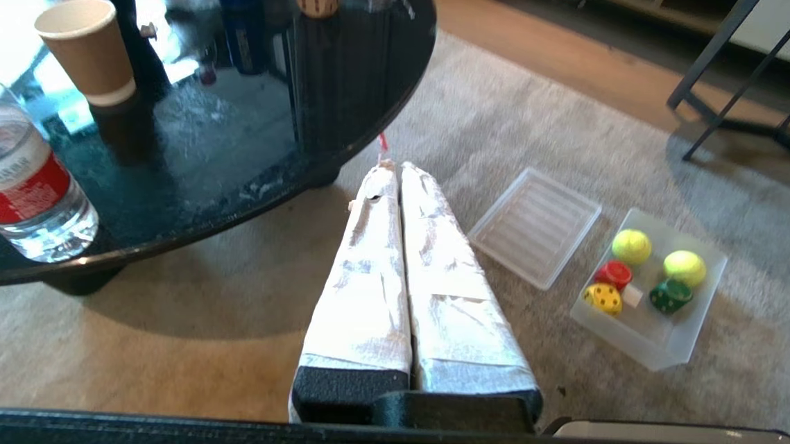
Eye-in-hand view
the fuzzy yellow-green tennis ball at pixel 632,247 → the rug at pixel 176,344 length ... 869mm.
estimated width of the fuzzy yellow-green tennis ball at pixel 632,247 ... 70mm.
